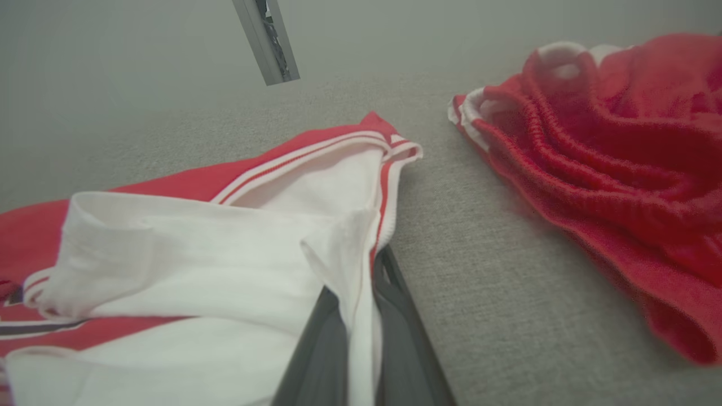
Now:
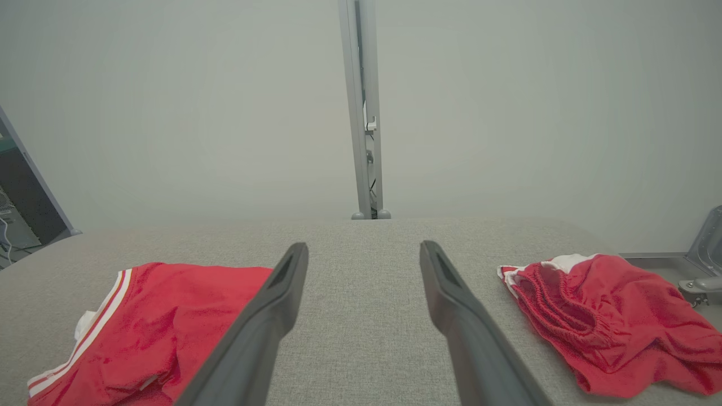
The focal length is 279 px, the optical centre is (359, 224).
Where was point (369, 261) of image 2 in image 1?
[216, 143]
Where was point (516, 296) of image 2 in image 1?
[486, 147]
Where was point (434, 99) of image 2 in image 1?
out of view
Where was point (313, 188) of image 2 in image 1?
[196, 72]
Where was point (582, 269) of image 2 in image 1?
[624, 61]
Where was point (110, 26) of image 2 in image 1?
out of view
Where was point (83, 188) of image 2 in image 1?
out of view
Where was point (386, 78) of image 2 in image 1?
out of view
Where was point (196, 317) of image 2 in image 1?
out of view
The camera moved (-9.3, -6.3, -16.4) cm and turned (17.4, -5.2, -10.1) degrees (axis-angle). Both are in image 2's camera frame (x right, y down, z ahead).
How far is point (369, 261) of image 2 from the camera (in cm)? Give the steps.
In image 1: (216, 143)
Lens distortion: small
With the camera's turn undone = (216, 143) rotated by (-17.4, 5.2, 10.1) degrees = (260, 211)
Shift in x = 260 - 369 = -109 px
Pixels from centre = 260 - 359 = -99 px
Depth = (focal length × move right - pixels from centre × move ahead) / shift = (279 × (-9.3) - (-99) × (-16.4)) / (-109) = (-2594.7 - 1623.6) / (-109) = -4218.3 / (-109) = 38.7 cm
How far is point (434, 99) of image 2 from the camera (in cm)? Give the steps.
In image 1: out of view, so can't triangulate
Estimated depth ≈ 67.0 cm
